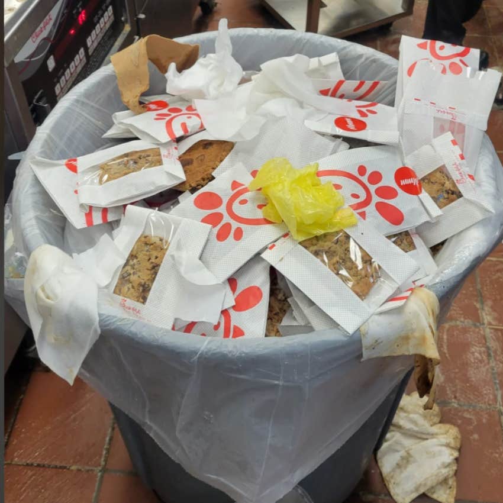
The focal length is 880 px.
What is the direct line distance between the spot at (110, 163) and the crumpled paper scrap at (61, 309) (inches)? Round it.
10 inches.
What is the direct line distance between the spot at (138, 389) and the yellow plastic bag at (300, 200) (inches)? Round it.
12 inches.
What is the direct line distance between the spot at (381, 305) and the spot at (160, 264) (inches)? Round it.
11 inches.
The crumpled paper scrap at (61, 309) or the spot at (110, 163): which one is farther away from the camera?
The spot at (110, 163).
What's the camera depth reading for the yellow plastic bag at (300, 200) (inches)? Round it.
41 inches.
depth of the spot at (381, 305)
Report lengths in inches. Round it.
40 inches.
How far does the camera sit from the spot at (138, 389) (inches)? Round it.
42 inches.
